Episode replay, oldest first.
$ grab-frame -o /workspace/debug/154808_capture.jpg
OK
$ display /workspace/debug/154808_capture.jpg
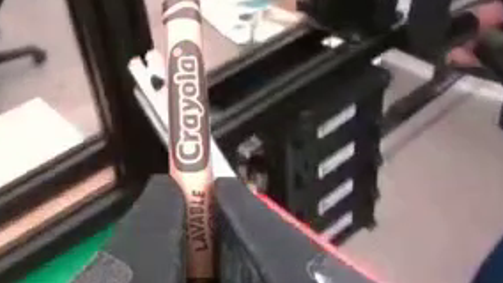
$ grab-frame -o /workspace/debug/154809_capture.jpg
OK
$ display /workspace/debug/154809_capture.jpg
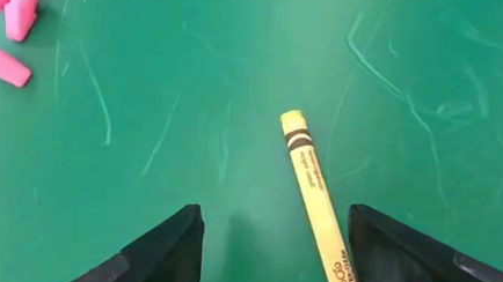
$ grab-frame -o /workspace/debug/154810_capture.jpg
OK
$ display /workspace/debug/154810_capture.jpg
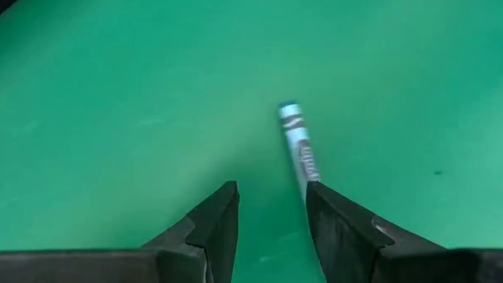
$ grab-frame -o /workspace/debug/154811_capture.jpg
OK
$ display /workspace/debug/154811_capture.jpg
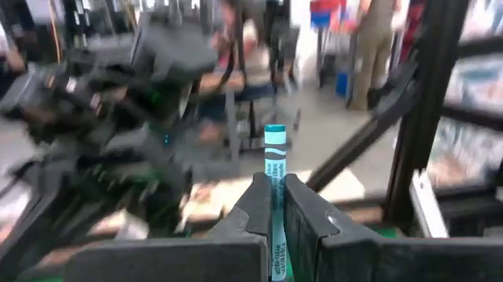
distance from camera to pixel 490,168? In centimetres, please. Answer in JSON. {"answer_cm": 45.0}
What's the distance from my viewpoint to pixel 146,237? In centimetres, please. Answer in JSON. {"answer_cm": 36.9}
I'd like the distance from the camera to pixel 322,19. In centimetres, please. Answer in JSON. {"answer_cm": 318.8}
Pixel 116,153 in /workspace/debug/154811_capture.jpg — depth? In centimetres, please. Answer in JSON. {"answer_cm": 20.7}
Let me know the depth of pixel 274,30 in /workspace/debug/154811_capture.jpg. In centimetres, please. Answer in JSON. {"answer_cm": 161.6}
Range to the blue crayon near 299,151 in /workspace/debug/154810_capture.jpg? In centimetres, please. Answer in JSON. {"answer_cm": 12.8}
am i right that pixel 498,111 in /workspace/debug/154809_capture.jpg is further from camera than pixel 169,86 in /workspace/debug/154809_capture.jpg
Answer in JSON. {"answer": false}
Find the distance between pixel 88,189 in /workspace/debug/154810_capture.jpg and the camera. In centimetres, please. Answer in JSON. {"answer_cm": 11.9}
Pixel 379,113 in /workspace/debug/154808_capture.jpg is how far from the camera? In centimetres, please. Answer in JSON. {"answer_cm": 50.5}
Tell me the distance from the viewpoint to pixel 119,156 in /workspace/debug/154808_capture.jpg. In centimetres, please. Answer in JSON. {"answer_cm": 35.8}
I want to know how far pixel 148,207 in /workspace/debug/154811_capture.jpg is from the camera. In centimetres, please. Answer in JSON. {"answer_cm": 33.2}
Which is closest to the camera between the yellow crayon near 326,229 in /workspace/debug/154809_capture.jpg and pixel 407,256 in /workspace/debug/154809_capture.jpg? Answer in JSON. {"answer": "pixel 407,256 in /workspace/debug/154809_capture.jpg"}
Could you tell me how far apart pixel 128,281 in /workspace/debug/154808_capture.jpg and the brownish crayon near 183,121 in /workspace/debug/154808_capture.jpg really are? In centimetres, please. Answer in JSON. {"answer_cm": 5.0}
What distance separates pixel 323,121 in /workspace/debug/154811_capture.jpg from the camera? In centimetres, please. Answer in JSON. {"answer_cm": 271.3}
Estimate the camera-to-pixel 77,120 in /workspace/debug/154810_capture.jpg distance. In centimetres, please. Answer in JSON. {"answer_cm": 12.4}
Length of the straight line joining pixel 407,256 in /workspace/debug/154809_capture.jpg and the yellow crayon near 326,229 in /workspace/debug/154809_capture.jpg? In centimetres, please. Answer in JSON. {"answer_cm": 4.9}
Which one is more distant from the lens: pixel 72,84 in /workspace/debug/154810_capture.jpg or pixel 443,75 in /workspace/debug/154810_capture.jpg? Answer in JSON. {"answer": "pixel 443,75 in /workspace/debug/154810_capture.jpg"}
